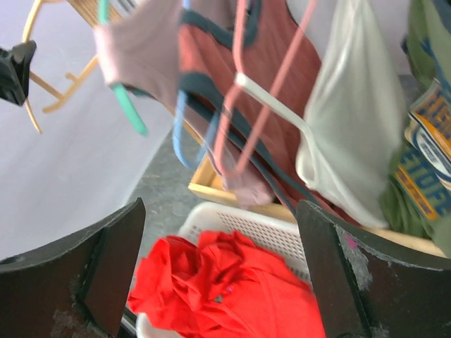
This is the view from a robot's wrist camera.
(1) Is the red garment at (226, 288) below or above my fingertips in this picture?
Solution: The red garment at (226, 288) appears below the fingertips in the picture.
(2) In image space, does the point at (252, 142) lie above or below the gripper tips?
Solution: In the image, the point at (252, 142) is above the gripper tips.
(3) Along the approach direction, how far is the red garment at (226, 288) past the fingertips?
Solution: About 0.072 m, forward only.
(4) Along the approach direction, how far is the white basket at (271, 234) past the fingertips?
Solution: About 0.141 m, forward only.
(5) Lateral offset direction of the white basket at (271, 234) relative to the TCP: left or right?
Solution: Right, judging by the image.
